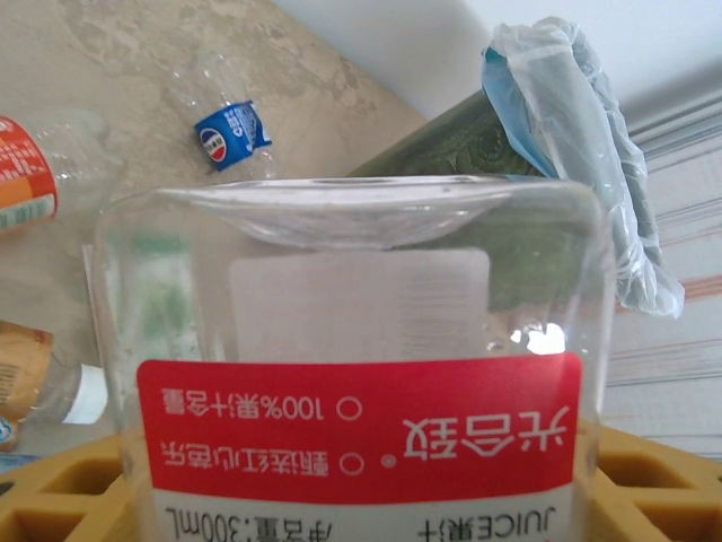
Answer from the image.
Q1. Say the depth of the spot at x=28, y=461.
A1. roughly 20 centimeters

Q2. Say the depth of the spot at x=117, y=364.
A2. roughly 6 centimeters

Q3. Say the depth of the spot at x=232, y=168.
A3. roughly 37 centimeters

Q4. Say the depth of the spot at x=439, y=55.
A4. roughly 62 centimeters

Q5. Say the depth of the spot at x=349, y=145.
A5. roughly 54 centimeters

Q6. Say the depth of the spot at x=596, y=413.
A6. roughly 6 centimeters

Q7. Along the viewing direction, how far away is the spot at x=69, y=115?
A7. roughly 24 centimeters

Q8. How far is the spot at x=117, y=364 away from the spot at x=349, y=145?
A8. roughly 51 centimeters

